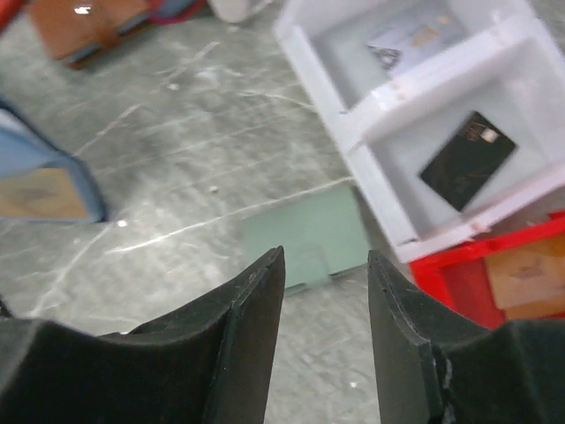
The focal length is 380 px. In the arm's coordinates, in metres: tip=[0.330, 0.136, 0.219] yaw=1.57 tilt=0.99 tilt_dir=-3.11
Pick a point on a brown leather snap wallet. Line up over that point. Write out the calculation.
Brown leather snap wallet: pixel (83, 26)
Going straight down, the gripper lands at: (341, 256)
Error right in the picture ≈ -0.244 m
Error up in the picture ≈ 0.213 m
Picture right, in the arm's axes = (cos(yaw), sin(yaw)) = (cos(1.57), sin(1.57)) = (0.001, 1.000)
Picture up, in the arm's axes = (-sin(yaw), cos(yaw)) = (-1.000, 0.001)
Move = error right * picture right + error up * picture up = -0.244 * (0.001, 1.000) + 0.213 * (-1.000, 0.001) = (-0.213, -0.244) m
Target = tip + move = (0.330, 0.136) + (-0.213, -0.244) = (0.117, -0.108) m
Distance to move = sqrt((-0.213)^2 + (-0.244)^2) = 0.324 m
Lined up before the move (within 0.02 m)? 0.324 >= 0.02, so no
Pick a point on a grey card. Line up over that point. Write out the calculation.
Grey card: pixel (424, 31)
Going straight down, the gripper lands at: (341, 256)
Error right in the picture ≈ 0.080 m
Error up in the picture ≈ 0.218 m
Picture right, in the arm's axes = (cos(yaw), sin(yaw)) = (cos(1.57), sin(1.57)) = (0.001, 1.000)
Picture up, in the arm's axes = (-sin(yaw), cos(yaw)) = (-1.000, 0.001)
Move = error right * picture right + error up * picture up = 0.080 * (0.001, 1.000) + 0.218 * (-1.000, 0.001) = (-0.218, 0.080) m
Target = tip + move = (0.330, 0.136) + (-0.218, 0.080) = (0.112, 0.216) m
Distance to move = sqrt((-0.218)^2 + 0.080^2) = 0.232 m
Lined up before the move (within 0.02 m)? 0.232 >= 0.02, so no
